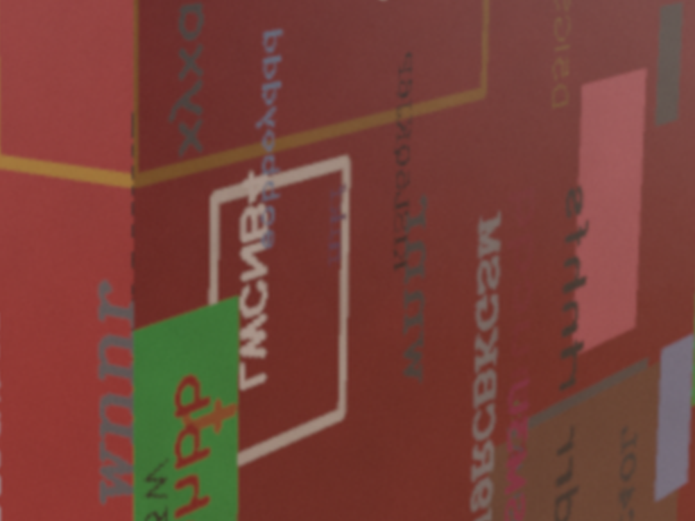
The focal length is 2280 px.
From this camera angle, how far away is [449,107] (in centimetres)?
28.1

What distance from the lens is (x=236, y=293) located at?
0.247 metres

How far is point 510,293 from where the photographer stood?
0.302 m

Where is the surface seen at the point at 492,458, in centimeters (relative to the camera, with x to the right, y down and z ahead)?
(1.9, 2.6, 30.4)

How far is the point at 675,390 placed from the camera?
0.354 m

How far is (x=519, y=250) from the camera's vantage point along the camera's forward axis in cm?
30.2

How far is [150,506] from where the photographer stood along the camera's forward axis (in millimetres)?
238

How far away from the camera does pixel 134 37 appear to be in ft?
0.738

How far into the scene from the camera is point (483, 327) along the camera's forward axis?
0.973 feet

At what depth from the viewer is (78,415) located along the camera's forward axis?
23.8 centimetres
